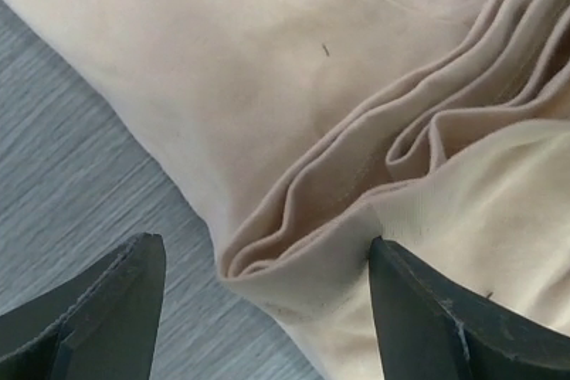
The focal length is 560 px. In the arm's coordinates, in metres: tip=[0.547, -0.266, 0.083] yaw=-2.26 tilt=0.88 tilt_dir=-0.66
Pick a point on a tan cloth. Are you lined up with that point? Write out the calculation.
Tan cloth: pixel (359, 40)
Going straight down, the gripper lands at: (267, 243)
Error right in the image ≈ 0.030 m
Error up in the image ≈ 0.065 m
Image right, in the arm's axes = (cos(yaw), sin(yaw)) = (cos(-2.26), sin(-2.26)) = (-0.636, -0.772)
Image up, in the arm's axes = (-sin(yaw), cos(yaw)) = (0.772, -0.636)
Move = error right × image right + error up × image up = 0.030 × (-0.636, -0.772) + 0.065 × (0.772, -0.636) = (0.031, -0.065) m
Goal = tip + move = (0.547, -0.266) + (0.031, -0.065) = (0.578, -0.331) m
Distance to move = √(0.031² + (-0.065)²) = 0.072 m
Lined up (within 0.02 m)? 0.072 ≥ 0.02, so no
